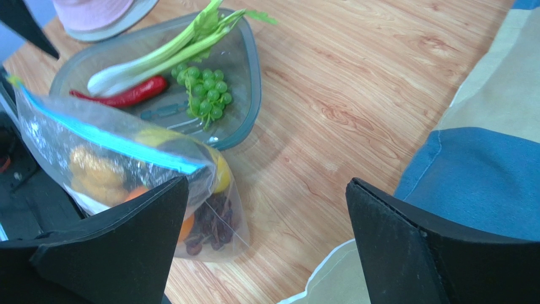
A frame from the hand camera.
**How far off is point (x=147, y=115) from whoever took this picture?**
48.2cm

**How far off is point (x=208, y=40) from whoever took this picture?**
43.5cm

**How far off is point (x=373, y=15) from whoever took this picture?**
46.5cm

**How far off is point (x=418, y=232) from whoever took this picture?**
7.7cm

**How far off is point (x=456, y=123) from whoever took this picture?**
28.8cm

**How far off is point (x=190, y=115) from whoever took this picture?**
45.3cm

